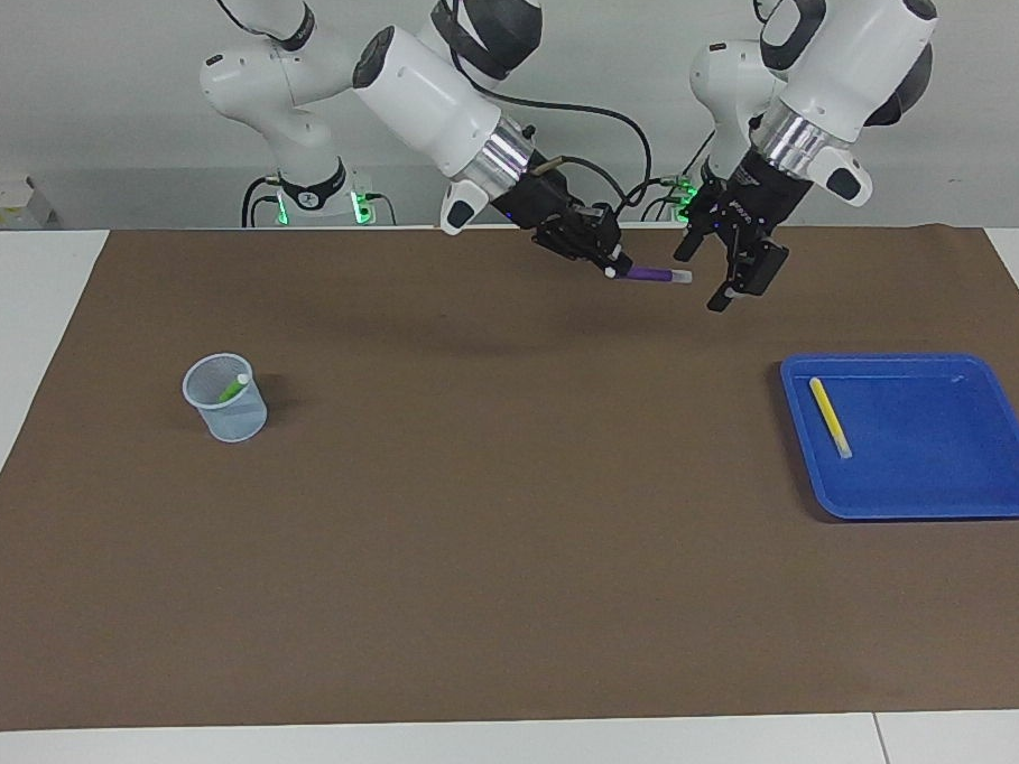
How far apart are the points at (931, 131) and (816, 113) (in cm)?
153.5
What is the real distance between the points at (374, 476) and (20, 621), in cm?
45.0
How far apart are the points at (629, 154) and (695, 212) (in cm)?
118.2
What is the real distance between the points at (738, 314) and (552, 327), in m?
0.310
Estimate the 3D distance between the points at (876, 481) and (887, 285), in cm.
38.9
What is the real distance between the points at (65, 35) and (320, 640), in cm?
151.9
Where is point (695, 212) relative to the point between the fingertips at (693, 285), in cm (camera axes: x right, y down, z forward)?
0.0, -8.4, -1.0
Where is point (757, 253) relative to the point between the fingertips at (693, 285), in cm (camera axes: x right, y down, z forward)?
4.2, -2.1, -10.0
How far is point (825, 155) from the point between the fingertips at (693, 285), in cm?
20.7
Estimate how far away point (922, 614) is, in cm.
85.7
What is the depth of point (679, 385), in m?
1.050
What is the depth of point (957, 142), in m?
1.909
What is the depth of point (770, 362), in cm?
106.9
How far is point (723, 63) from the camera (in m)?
1.113
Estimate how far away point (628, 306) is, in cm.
114.0
